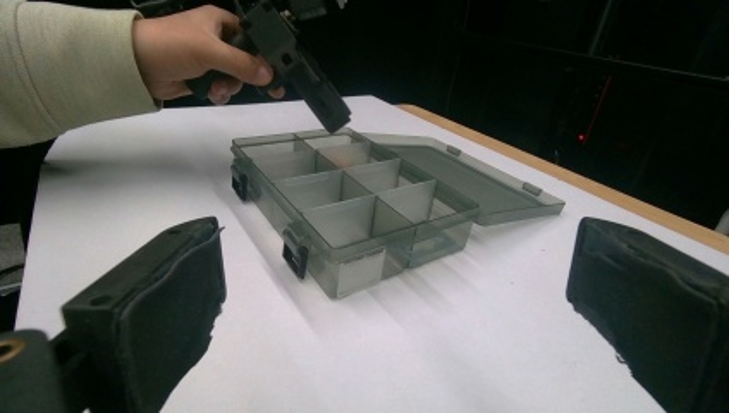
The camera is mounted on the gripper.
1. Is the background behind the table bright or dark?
Very dark
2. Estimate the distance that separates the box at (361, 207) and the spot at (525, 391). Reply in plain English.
I'd say 0.153 meters.
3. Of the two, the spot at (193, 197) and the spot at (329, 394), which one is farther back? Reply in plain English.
That's the spot at (193, 197).
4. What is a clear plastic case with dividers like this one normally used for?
Sorting and storing small items
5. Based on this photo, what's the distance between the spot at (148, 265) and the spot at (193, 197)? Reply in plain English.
Close to 0.287 meters.
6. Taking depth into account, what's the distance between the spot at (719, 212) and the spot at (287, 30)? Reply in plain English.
1.714 meters
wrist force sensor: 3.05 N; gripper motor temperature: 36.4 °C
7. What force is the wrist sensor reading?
3.05 N
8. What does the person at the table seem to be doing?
Holding a black device over an open case
